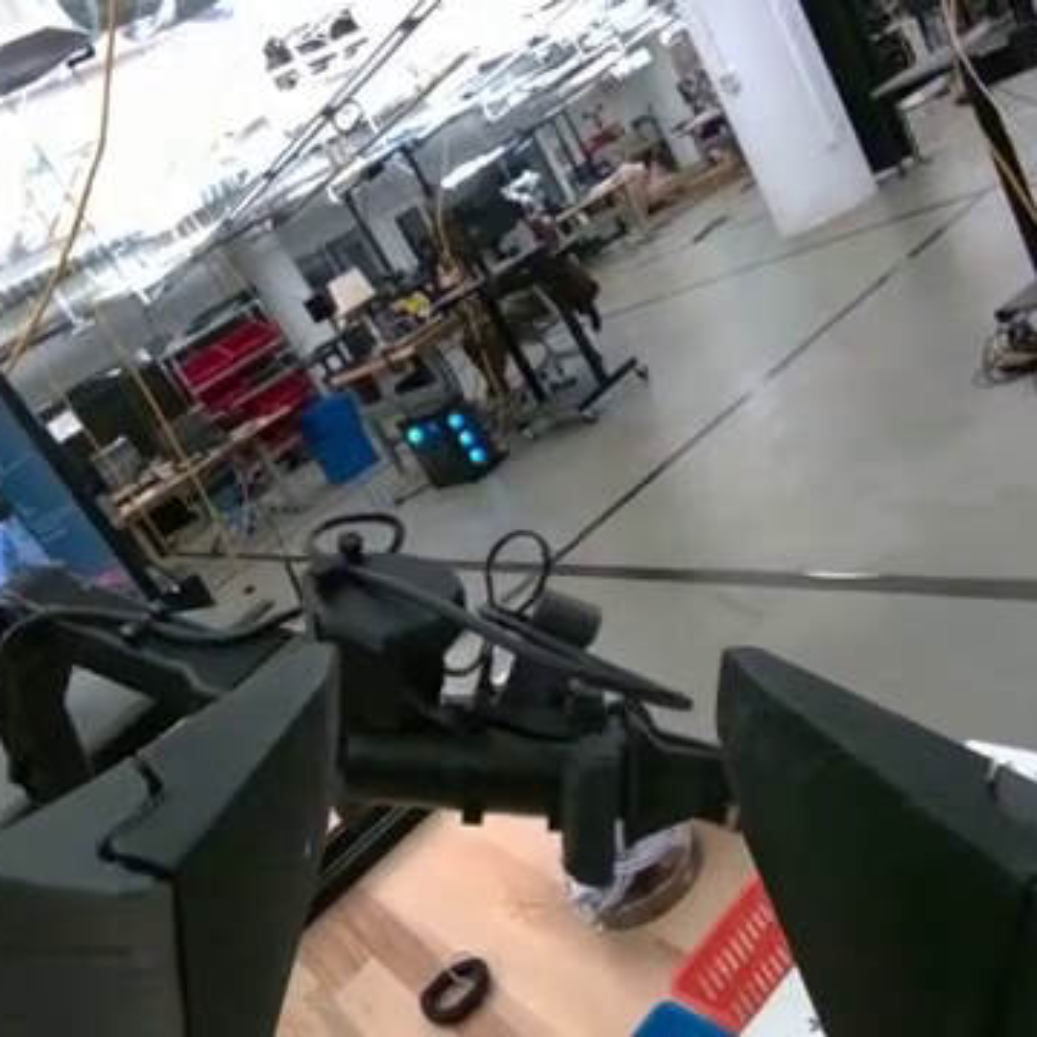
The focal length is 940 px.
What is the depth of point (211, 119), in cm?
490.8
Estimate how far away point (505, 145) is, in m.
5.29
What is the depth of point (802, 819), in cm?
8.5
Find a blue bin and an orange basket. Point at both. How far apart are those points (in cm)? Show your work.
Blue bin: at (335, 433), depth ≈ 566.0 cm
Orange basket: at (724, 980), depth ≈ 50.5 cm
Gap across the image ≈ 111.9 cm
Depth gap = 566.0 − 50.5 = 515.5 cm
Distance = √(gap across the image² + depth gap²) = √(111.9² + 515.5²) = 527.5 cm
